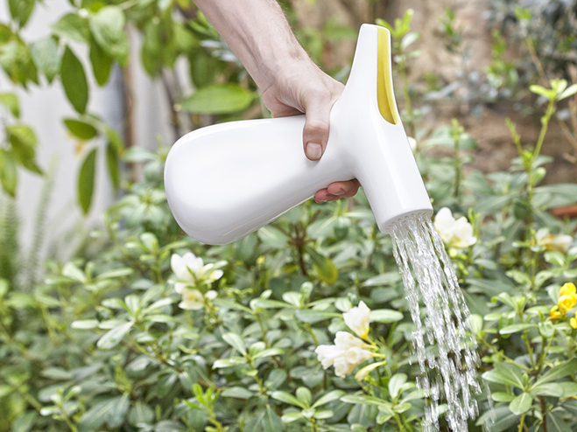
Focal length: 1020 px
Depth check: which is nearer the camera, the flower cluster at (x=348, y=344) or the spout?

The spout

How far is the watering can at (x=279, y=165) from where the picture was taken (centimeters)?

111.6 centimetres

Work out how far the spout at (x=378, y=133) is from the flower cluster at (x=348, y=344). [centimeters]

30.4 centimetres

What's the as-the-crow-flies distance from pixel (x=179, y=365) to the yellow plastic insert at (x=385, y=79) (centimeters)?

57.5 centimetres

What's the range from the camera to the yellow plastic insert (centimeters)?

109.3 centimetres

